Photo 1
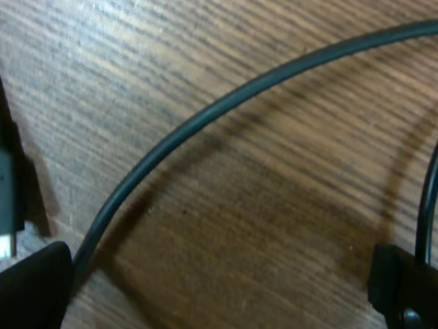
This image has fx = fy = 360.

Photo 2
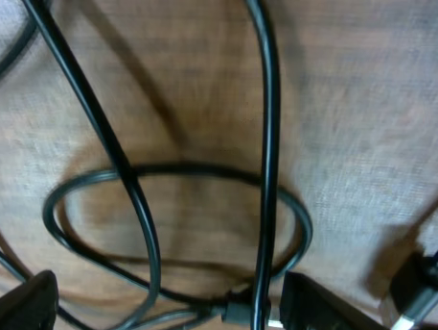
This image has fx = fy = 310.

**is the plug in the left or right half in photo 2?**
right

